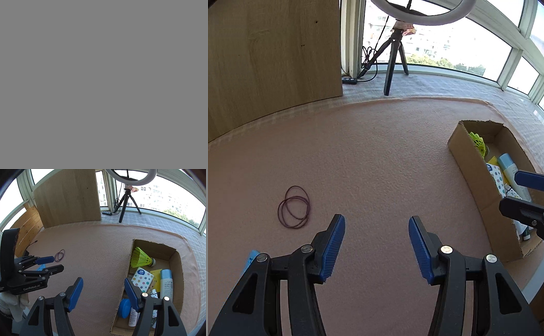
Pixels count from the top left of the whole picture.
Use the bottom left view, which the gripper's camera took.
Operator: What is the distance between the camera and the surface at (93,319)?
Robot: roughly 17.2 cm
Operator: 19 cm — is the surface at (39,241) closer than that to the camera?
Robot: no
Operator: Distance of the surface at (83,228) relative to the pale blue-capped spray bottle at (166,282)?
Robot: roughly 44.1 cm
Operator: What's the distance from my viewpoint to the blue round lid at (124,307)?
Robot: roughly 13.9 cm
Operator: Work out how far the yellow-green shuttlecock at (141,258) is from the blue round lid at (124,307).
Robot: roughly 12.8 cm
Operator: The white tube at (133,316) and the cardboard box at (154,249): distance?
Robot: roughly 20.9 cm
